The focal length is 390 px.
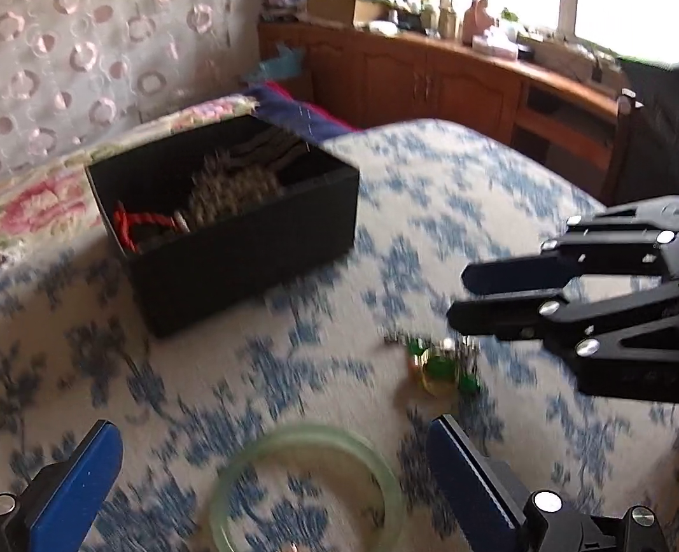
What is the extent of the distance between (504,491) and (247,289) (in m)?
0.16

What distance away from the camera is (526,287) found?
174 mm

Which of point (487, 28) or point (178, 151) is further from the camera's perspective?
point (487, 28)

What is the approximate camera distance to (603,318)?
11.8cm

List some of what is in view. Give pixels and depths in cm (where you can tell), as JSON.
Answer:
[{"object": "black box", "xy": [225, 224], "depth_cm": 16.5}, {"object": "green bangle", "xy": [306, 512]}]

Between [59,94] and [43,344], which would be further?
[59,94]

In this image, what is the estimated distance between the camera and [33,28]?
1085mm

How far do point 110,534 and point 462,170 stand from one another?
36.1 centimetres

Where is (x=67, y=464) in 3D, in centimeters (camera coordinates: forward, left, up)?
(6.9, 6.4, -4.5)

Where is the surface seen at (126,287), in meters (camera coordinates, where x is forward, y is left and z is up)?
(0.207, 0.125, -0.005)

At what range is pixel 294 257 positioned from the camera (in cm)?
20.7

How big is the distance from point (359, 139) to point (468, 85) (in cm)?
109.7

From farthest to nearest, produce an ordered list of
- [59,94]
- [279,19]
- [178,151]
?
[279,19] > [59,94] > [178,151]

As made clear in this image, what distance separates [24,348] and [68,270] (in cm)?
6.7

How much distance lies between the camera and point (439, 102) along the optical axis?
1349 millimetres

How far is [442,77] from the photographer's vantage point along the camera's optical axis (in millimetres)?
1279

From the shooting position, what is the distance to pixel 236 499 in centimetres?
12.7

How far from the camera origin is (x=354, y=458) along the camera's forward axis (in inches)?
5.69
